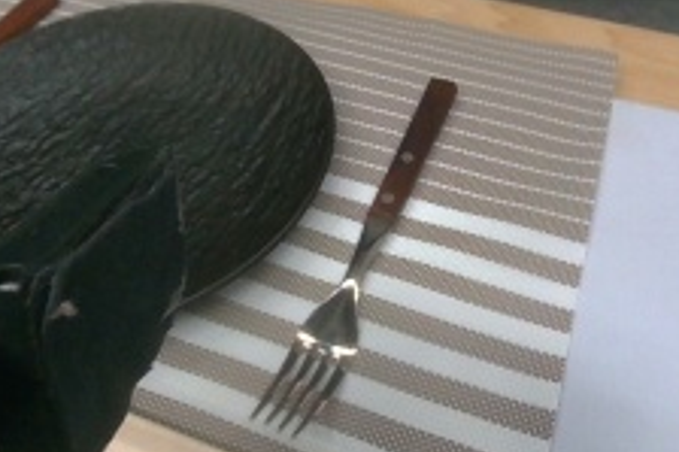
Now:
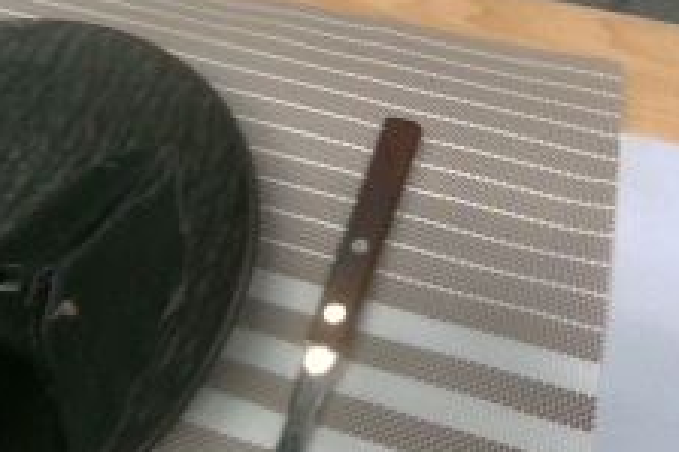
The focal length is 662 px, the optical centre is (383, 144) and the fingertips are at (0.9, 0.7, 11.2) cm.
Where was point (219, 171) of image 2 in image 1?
[306, 101]
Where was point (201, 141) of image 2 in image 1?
[292, 84]
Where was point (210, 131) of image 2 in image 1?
[300, 77]
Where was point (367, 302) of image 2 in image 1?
[411, 197]
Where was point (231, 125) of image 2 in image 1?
[316, 72]
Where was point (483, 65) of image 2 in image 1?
[507, 51]
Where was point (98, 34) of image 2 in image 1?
[218, 14]
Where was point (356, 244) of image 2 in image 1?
[405, 155]
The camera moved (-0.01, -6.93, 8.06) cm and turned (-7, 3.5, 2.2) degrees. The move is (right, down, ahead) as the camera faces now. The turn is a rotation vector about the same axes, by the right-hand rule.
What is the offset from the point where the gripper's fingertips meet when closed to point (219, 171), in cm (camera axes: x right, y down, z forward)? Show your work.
Same point in image 1: (306, 101)
Lens distortion: small
Without the rotation = (306, 101) rotated by (7, -3.5, -2.2) degrees = (260, 22)
Shift in y = 22 - 171 = -149 px
Pixels from centre = 22 - 144 = -122 px
Depth = (focal length · move down - pixels from centre · move ahead) / shift = (662 · (-6.93) - (-122) · 8.06) / (-149) = (-4587.66 - (-983.32)) / (-149) = -3604.34 / (-149) = 24.2 cm
Right of the camera = (x - centre x) · depth / focal length = (219 - 383) · 24.2 / 662 = -6.0 cm
Down from the camera = (y - centre y) · depth / focal length = (171 - 144) · 24.2 / 662 = 1.0 cm
Offset = (right, down, depth) - fingertips = (-6.0, 1.0, 24.2) - (0.9, 0.7, 11.2) = (-6.9, 0.3, 13.0) cm
Between the fingers? no
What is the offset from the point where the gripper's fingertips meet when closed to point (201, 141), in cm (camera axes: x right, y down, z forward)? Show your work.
Same point in image 1: (292, 84)
Lens distortion: small
Without the rotation = (292, 84) rotated by (7, -3.5, -2.2) degrees = (244, 5)
Shift in y = 5 - 141 = -136 px
Pixels from centre = 5 - 144 = -139 px
Depth = (focal length · move down - pixels from centre · move ahead) / shift = (662 · (-6.93) - (-139) · 8.06) / (-136) = (-4587.66 - (-1120.34)) / (-136) = -3467.32 / (-136) = 25.5 cm
Right of the camera = (x - centre x) · depth / focal length = (201 - 383) · 25.5 / 662 = -7.0 cm
Down from the camera = (y - centre y) · depth / focal length = (141 - 144) · 25.5 / 662 = -0.1 cm
Offset = (right, down, depth) - fingertips = (-7.0, -0.1, 25.5) - (0.9, 0.7, 11.2) = (-7.9, -0.8, 14.3) cm
Between the fingers? no
